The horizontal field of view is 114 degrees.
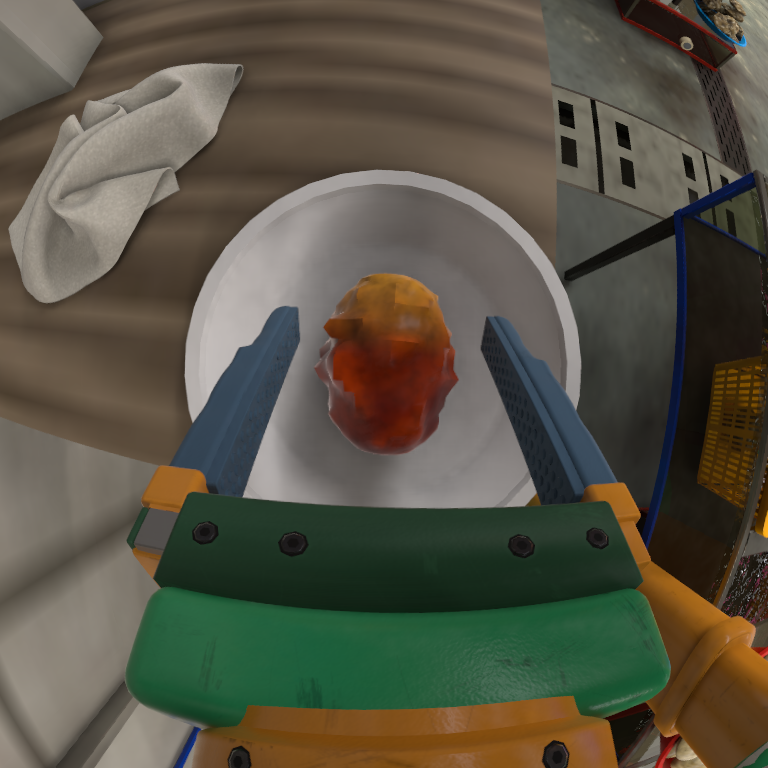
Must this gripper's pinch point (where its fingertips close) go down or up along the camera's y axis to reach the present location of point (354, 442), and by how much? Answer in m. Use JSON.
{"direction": "down", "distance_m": 0.052}

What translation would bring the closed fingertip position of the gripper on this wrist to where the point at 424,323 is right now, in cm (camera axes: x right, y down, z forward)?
(1.4, -0.2, -0.1)

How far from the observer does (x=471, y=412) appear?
222mm

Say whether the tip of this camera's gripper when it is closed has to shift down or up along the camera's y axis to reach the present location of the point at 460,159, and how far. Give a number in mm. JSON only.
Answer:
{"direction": "up", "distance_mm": 122}

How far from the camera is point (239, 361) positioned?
0.120 m

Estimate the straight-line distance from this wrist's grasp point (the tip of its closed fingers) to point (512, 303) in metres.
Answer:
0.086

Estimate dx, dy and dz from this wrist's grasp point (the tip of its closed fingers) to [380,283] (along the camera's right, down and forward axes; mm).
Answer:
(-5, -21, 4)

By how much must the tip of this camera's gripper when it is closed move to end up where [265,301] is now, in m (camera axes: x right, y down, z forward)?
(-0.072, -0.023, 0.046)

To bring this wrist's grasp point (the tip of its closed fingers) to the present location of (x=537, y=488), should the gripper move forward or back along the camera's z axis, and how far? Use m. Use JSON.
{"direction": "back", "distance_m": 0.065}

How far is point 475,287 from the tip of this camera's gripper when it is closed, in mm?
79

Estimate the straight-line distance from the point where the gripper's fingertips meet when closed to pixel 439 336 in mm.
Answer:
22

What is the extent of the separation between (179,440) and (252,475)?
64 mm

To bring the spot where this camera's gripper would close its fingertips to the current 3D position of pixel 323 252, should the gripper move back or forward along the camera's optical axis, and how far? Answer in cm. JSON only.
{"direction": "forward", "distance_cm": 4.8}

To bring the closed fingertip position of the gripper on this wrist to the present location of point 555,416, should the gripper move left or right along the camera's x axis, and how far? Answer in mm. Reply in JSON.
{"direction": "right", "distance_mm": 46}

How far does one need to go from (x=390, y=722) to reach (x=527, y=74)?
0.350 metres

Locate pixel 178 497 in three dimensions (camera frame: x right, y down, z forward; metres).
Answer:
(-0.042, 0.023, 0.069)

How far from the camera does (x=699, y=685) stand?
0.672ft

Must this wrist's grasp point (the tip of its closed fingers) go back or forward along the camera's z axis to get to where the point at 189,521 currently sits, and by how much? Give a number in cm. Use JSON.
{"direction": "back", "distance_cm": 10.9}

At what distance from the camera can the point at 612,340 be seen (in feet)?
3.391

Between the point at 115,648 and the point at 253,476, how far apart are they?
3.020ft
